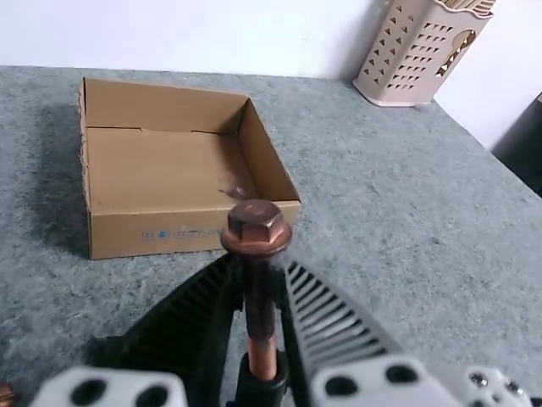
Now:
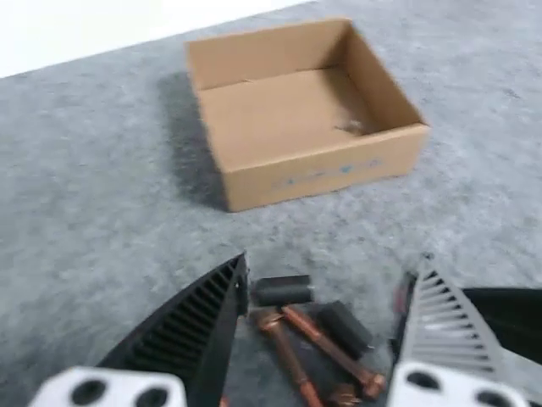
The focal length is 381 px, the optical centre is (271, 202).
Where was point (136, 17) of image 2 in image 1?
[32, 41]
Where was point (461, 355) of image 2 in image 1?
on the gripper
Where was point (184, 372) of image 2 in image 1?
on the gripper
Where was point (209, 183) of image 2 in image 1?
[72, 224]
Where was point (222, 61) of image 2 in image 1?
[115, 104]
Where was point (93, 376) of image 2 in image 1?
on the gripper
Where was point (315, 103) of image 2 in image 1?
[204, 163]
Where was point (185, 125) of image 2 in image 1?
[60, 159]
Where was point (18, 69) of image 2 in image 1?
out of view
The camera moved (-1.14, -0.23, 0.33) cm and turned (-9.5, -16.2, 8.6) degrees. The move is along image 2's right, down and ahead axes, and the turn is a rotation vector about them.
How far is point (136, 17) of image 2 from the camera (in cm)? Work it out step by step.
Match in image 1: (32, 41)
Lens distortion: small
Corrected for the turn = (32, 41) rotated by (9.5, 16.2, -8.6) degrees = (127, 17)
Disparity in x = 127 − 136 = -9 px, too small to triangulate
Depth by eye ≈ 39.9 cm
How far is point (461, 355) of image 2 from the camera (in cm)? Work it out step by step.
Match in image 1: it moves with the camera, so can't triangulate
Depth by eye ≈ 8.8 cm
